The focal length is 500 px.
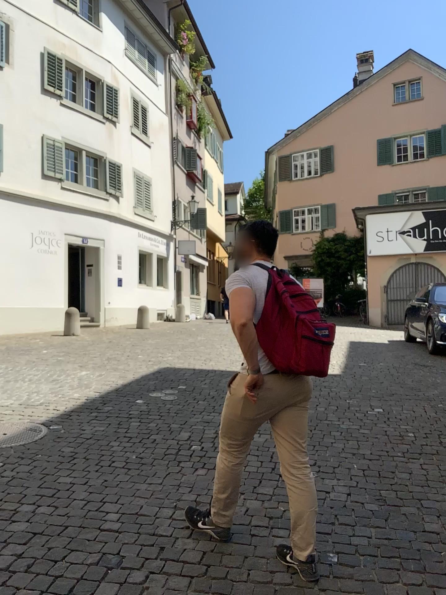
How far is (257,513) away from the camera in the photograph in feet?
9.78

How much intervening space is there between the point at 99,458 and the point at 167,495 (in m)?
0.87

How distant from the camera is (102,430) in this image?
14.8ft

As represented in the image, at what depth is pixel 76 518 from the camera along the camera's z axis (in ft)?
9.59

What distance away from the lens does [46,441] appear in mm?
4207

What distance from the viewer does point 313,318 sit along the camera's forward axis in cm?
236

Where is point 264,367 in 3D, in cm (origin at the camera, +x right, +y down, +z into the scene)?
(19, 34, 234)

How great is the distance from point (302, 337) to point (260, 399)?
0.38 metres

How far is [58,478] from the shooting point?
3479 millimetres

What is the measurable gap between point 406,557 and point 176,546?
118 cm

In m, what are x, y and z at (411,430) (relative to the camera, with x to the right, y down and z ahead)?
(1.70, 1.21, 4.49)

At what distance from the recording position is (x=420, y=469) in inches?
142

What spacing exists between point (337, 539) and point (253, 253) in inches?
63.4

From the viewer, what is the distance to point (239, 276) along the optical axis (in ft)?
7.93

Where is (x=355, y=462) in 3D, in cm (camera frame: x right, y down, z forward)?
(100, 126, 375)

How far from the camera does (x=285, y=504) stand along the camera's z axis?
3.14 m
